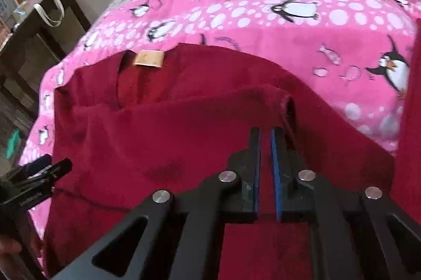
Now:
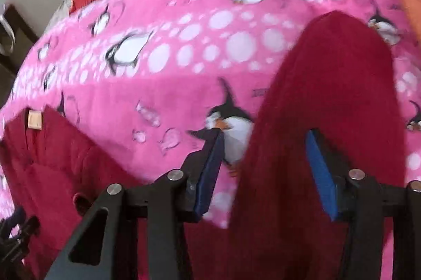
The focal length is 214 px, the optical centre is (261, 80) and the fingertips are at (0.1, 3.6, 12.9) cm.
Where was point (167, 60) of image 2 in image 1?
[347, 19]
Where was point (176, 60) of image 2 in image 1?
[355, 20]
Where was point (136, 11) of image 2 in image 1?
out of view
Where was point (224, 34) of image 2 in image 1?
[383, 12]
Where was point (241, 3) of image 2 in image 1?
out of view
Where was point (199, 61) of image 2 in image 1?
[373, 23]
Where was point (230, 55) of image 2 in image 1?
[391, 23]
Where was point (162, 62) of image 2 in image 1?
[343, 19]
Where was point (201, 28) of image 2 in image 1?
[363, 6]
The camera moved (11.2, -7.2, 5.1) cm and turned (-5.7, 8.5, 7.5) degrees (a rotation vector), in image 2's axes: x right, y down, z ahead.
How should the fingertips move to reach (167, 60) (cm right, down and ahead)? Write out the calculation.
In image 1: (347, 19)
Lens distortion: too large to triangulate
Depth ≈ 14.1 cm
Right of the camera ≈ -6.7 cm
Down from the camera ≈ -1.4 cm
Offset = (right, down, depth) − fingertips = (-6.7, -1.4, 14.1) − (0.1, 3.6, 12.9) = (-6.8, -5.0, 1.2) cm
Is that point where the fingertips would close? no
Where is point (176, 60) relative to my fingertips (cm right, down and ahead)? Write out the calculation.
In image 1: (355, 20)
Lens distortion: too large to triangulate
Depth ≈ 14.0 cm
Right of the camera ≈ -5.9 cm
Down from the camera ≈ -1.4 cm
Offset = (right, down, depth) − fingertips = (-5.9, -1.4, 14.0) − (0.1, 3.6, 12.9) = (-6.0, -5.0, 1.1) cm
Is that point where the fingertips would close? no
